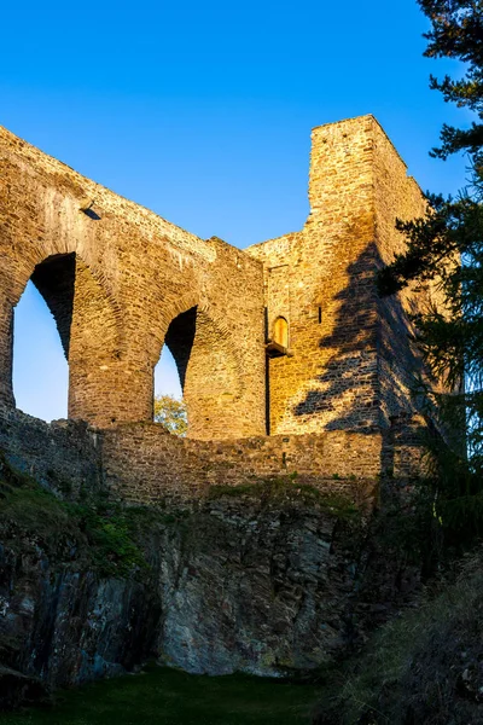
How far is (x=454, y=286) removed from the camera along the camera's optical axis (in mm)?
16875

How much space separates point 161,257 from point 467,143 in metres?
9.50

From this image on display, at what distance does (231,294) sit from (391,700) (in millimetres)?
16306

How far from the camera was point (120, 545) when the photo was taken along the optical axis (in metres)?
18.7

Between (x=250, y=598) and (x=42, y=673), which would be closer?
(x=42, y=673)

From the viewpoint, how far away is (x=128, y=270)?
2483cm

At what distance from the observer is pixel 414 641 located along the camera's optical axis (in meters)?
13.5

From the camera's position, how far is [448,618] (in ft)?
42.3

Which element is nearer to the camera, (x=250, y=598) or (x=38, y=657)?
(x=38, y=657)

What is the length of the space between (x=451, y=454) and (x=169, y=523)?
257 inches

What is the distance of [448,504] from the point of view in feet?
51.9

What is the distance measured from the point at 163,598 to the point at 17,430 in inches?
154

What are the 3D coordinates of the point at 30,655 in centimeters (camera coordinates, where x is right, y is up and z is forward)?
(-295, -410, 1548)

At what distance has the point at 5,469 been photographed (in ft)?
58.6

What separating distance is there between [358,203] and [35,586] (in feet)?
51.8

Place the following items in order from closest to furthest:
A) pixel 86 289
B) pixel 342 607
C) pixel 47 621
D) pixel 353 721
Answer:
pixel 353 721 → pixel 47 621 → pixel 342 607 → pixel 86 289

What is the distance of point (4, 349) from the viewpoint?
20938mm

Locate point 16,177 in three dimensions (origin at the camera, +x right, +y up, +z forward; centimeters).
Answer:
(-455, 375, 2234)

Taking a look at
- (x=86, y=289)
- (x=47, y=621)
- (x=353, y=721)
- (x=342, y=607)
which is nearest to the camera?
(x=353, y=721)

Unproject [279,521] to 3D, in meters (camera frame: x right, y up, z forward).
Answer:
(0.73, -3.05, 21.22)

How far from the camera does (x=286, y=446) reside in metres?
22.7

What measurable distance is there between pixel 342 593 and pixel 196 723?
5366mm
